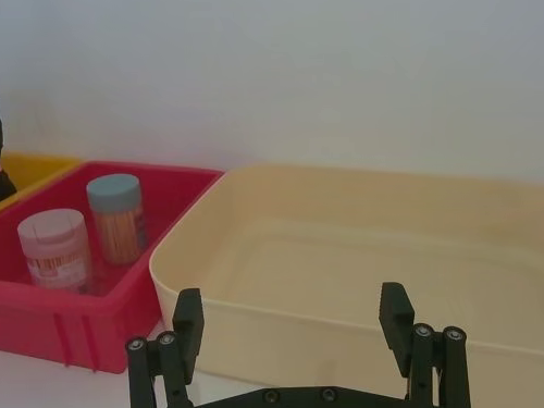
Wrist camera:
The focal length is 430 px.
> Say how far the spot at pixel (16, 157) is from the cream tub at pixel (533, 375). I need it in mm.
588 millimetres
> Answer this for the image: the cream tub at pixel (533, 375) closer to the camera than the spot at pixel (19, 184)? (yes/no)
yes
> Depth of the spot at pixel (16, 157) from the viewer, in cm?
55 centimetres
